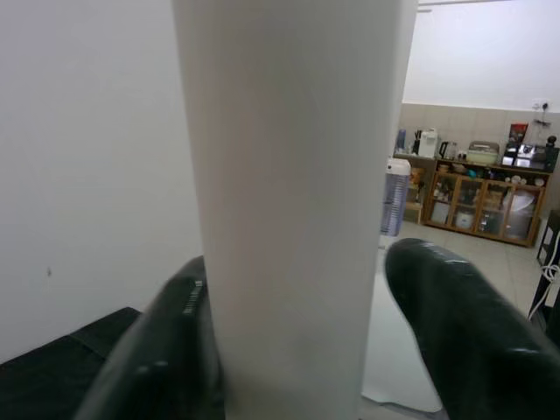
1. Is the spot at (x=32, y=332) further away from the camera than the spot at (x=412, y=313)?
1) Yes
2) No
1
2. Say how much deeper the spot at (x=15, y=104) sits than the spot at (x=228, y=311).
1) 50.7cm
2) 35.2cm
2
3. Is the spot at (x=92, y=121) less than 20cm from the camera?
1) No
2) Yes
1
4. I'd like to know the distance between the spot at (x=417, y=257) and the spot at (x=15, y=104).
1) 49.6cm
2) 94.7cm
1
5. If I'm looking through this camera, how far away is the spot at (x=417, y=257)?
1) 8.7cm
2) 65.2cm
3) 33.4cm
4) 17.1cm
1
